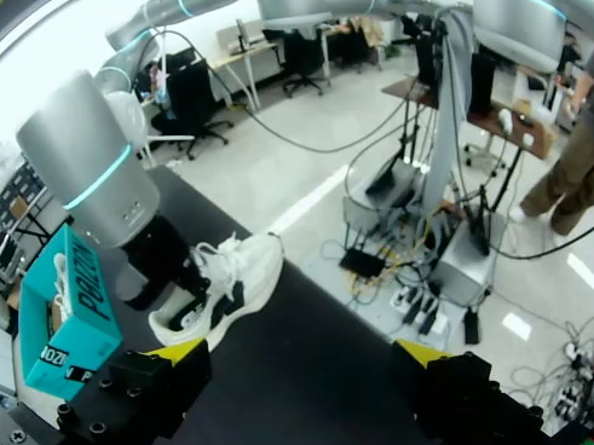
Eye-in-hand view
Distance from camera: which is greater, pixel (143,277) or pixel (206,105)?
pixel (206,105)
Distance from camera: which is greater, pixel (312,113) or pixel (484,159)?
pixel (312,113)
Distance from camera: which is greater, pixel (260,81) or pixel (173,160)?
pixel (260,81)
From this vantage point, how far off is pixel (132,327) (meters)?
0.46
Kindly provide the distance between pixel (206,105) and pixel (143,277). (Unit: meters)
2.46
